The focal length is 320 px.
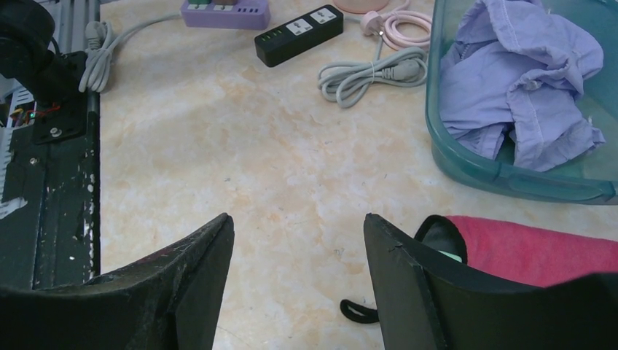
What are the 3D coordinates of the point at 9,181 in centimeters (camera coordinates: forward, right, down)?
(41.9, -40.3, 0.5)

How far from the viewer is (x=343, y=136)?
44.1cm

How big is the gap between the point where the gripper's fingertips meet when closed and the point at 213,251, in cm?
4.6

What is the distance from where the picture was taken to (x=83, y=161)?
0.437 m

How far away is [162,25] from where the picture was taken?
1.954 feet

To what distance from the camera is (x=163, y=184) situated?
0.415 meters

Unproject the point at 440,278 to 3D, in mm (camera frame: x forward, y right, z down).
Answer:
(74, 31, 24)

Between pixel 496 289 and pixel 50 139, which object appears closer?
pixel 496 289

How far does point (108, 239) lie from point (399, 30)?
0.546 m

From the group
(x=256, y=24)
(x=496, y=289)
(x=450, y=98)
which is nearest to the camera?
(x=496, y=289)

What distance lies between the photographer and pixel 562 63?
320 mm

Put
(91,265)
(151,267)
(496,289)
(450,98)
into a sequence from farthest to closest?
1. (450,98)
2. (91,265)
3. (151,267)
4. (496,289)

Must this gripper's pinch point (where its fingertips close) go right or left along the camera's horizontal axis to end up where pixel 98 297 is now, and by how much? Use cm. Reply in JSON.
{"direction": "left", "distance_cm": 3.1}

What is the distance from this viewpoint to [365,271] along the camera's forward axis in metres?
0.346

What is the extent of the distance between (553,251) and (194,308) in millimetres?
378

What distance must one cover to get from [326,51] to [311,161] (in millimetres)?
224

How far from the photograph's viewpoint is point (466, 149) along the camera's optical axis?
32.3 cm

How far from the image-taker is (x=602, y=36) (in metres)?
0.432

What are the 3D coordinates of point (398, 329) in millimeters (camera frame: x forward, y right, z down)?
(98, 28, 48)

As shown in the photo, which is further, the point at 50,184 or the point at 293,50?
the point at 293,50

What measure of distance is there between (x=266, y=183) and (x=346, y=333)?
199 millimetres

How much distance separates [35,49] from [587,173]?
720 millimetres

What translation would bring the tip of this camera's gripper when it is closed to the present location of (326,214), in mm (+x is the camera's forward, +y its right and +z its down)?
(234, 25, 24)

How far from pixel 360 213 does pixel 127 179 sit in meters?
0.313

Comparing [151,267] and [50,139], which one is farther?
[50,139]

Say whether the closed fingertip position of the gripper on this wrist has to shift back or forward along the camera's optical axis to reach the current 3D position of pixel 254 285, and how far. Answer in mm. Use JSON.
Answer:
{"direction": "forward", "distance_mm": 195}

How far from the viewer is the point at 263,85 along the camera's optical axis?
49.9 cm
